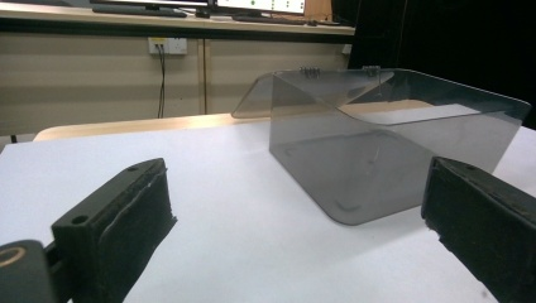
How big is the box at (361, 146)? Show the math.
True size ≈ 25.6 cm
Endpoints: (269, 146), (507, 146)
Size in the image = 507 - 269 = 238 px
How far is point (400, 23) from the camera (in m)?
1.317
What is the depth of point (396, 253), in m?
0.219
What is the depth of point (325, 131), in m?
0.235
